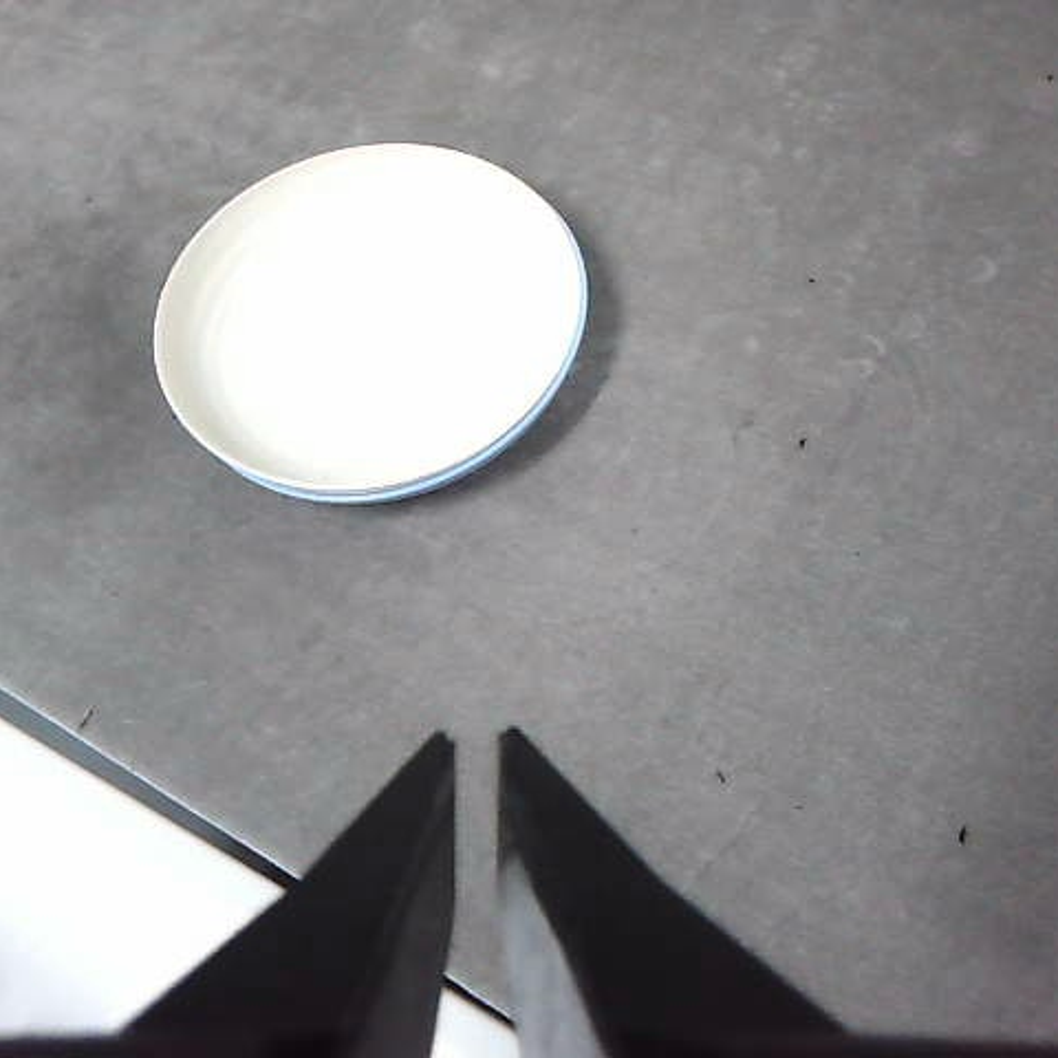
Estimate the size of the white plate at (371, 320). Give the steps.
Real size ≈ 19.6 cm
Opposite edges: (228, 464), (515, 177)
Size in pixels = √((515 - 228)² + (464 - 177)²) = 406 px
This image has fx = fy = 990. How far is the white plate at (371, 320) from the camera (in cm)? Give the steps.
Distance = focal length × real size / size in pixels = 990 × 19.6 / 406 = 47.8 cm
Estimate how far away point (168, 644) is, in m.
0.442
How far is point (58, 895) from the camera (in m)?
0.400
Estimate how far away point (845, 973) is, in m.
0.332
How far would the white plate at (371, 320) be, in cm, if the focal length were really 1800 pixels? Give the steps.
Distance = focal length × real size / size in pixels = 1800 × 19.6 / 406 = 86.9 cm
